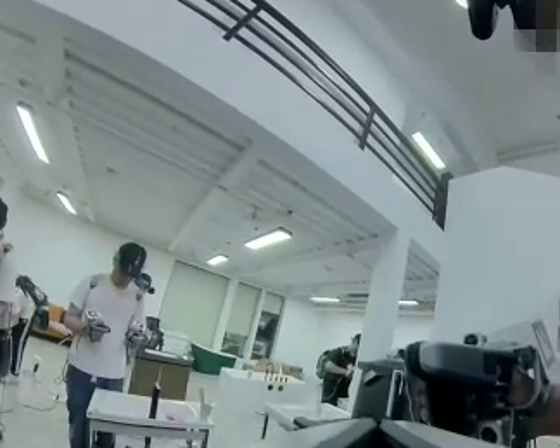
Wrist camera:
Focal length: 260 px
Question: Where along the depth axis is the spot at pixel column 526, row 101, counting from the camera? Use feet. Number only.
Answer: 10.4

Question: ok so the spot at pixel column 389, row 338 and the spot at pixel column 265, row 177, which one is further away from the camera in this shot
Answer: spot at pixel column 265, row 177

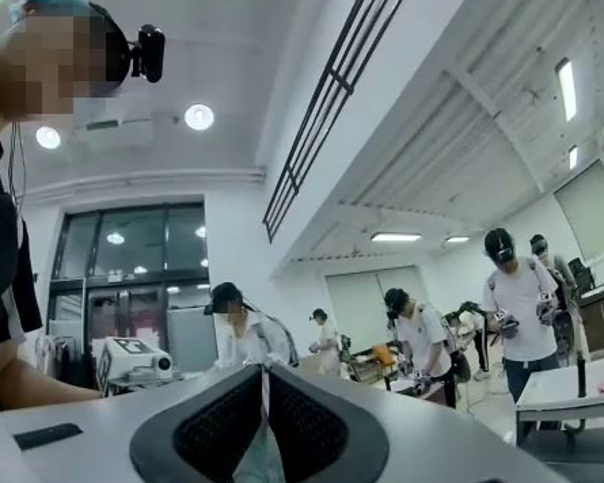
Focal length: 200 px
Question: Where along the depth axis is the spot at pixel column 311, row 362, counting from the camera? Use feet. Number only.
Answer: 9.6

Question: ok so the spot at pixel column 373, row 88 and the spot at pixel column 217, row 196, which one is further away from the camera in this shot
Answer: spot at pixel column 217, row 196

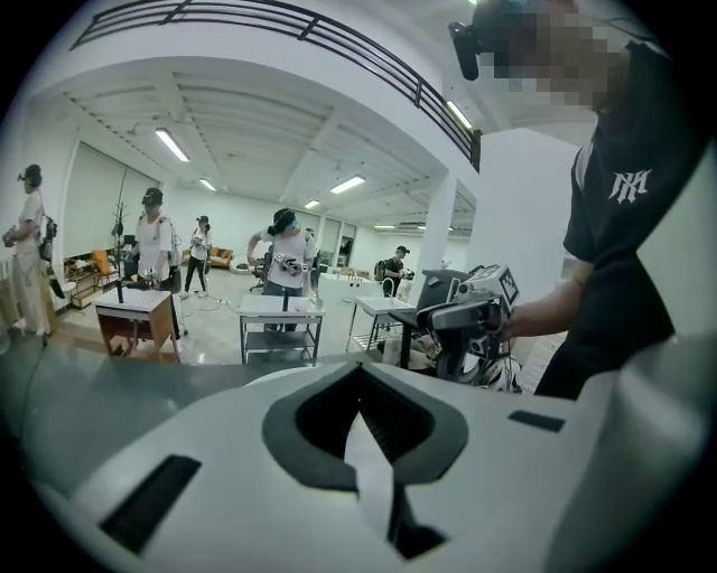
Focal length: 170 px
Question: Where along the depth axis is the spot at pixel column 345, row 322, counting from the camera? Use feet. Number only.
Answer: 10.2

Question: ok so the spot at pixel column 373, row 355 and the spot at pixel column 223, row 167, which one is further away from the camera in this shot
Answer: spot at pixel column 223, row 167

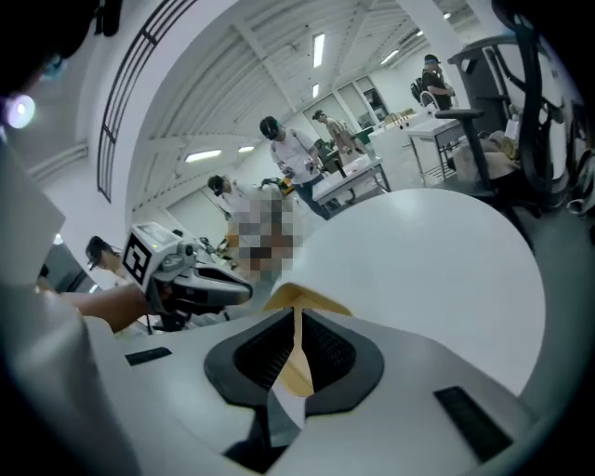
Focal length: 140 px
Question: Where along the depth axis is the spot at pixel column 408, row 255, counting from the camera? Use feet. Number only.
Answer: 0.6

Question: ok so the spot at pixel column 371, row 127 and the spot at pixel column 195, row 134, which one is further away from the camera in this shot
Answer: spot at pixel column 371, row 127

